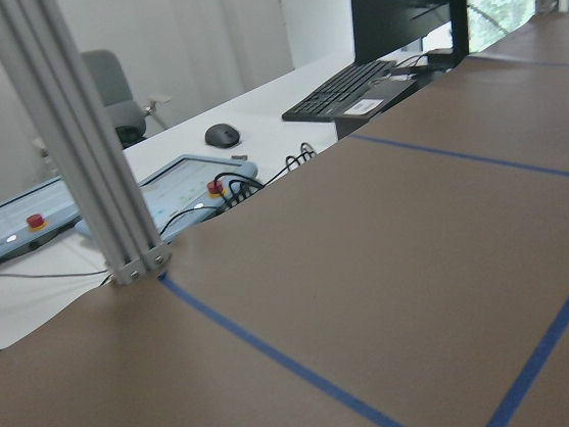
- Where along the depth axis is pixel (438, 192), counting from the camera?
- Approximately 561 mm.
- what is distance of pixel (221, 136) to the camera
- Depth: 1070 mm.
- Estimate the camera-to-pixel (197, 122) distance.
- Roughly 1250 mm.
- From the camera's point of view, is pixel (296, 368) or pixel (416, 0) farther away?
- Pixel (416, 0).
